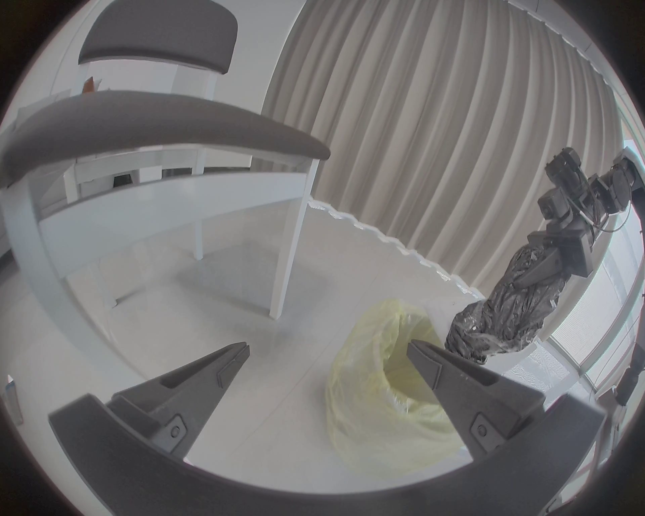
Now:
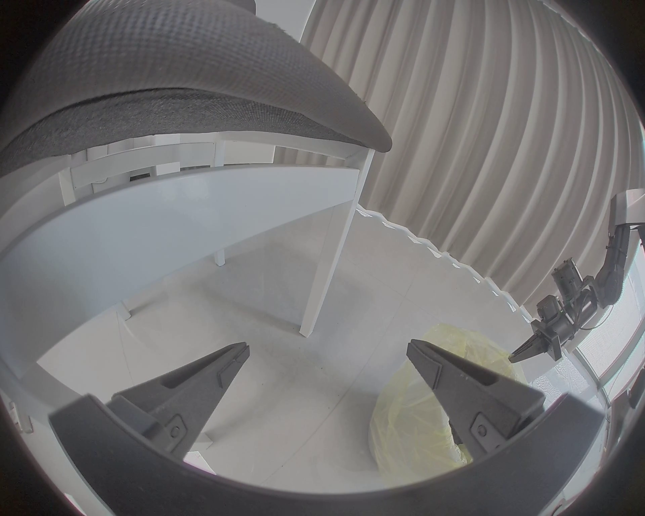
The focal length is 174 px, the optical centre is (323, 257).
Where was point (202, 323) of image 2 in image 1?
[182, 309]
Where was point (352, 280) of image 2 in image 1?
[319, 272]
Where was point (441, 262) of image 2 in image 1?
[407, 259]
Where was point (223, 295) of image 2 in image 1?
[202, 284]
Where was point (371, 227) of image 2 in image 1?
[341, 227]
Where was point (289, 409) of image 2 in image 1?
[259, 380]
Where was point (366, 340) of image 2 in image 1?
[330, 322]
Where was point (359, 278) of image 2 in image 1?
[326, 271]
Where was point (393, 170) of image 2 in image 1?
[363, 175]
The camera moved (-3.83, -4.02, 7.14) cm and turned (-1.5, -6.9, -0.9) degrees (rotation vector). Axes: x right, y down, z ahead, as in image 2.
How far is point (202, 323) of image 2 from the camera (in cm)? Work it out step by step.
Same point in image 1: (182, 309)
Lens distortion: too large to triangulate
Depth ≈ 36.7 cm
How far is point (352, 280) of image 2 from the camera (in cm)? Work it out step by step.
Same point in image 1: (319, 272)
Lens distortion: small
Corrected for the turn = (319, 272) rotated by (1.5, 6.9, 0.9) degrees = (340, 268)
Disparity in x = 340 - 352 = -12 px
Pixels from centre = 340 - 323 = 17 px
Depth = (focal length * move right - pixels from centre * move ahead) / disparity = (174 * (-3.83) - 17 * 7.14) / (-12) = (-666.42 - 121.38) / (-12) = -787.8 / (-12) = 65.6 cm
